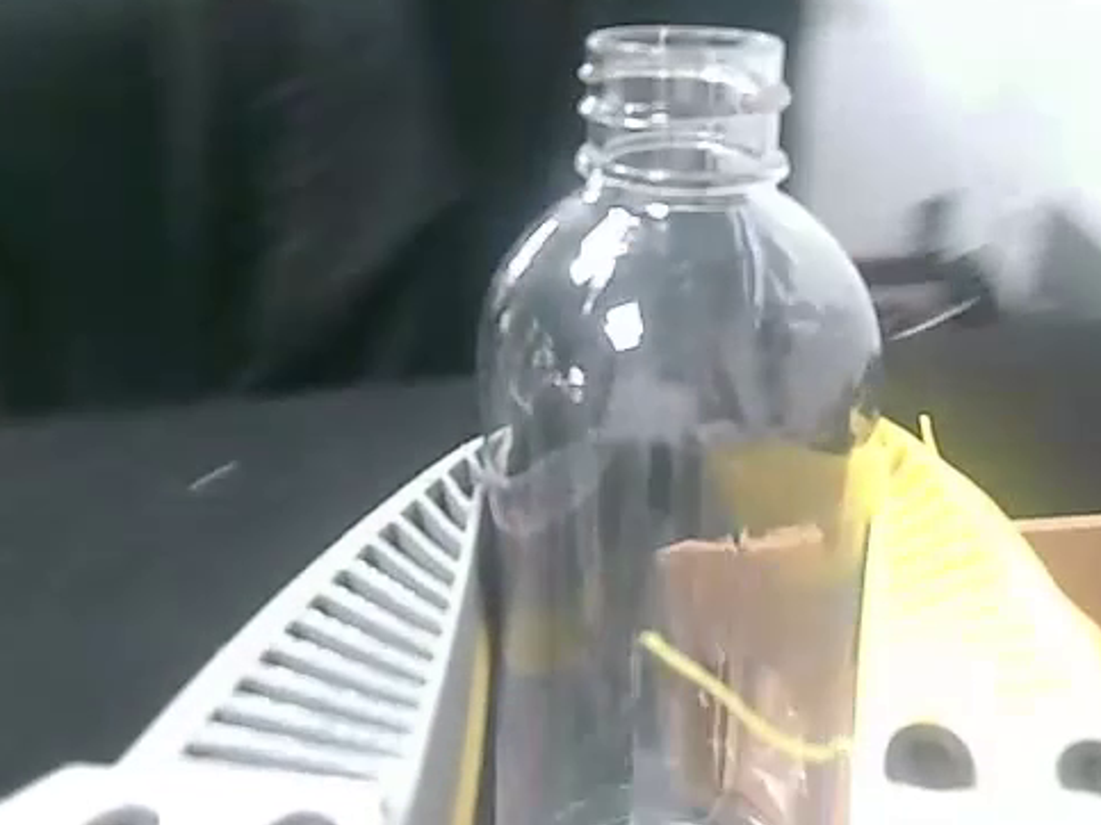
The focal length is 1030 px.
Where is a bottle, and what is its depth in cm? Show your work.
Pixel: (678, 336)
Edges: (500, 435), (867, 435)
Span in pixels = 867 − 500 = 367 px
Physical span ≈ 3.6 cm
Depth = focal length × physical span ÷ span in pixels = 1030 × 3.6 ÷ 367 = 10.1 cm
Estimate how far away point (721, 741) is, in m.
0.102
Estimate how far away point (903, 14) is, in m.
1.742
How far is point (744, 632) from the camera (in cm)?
9.9
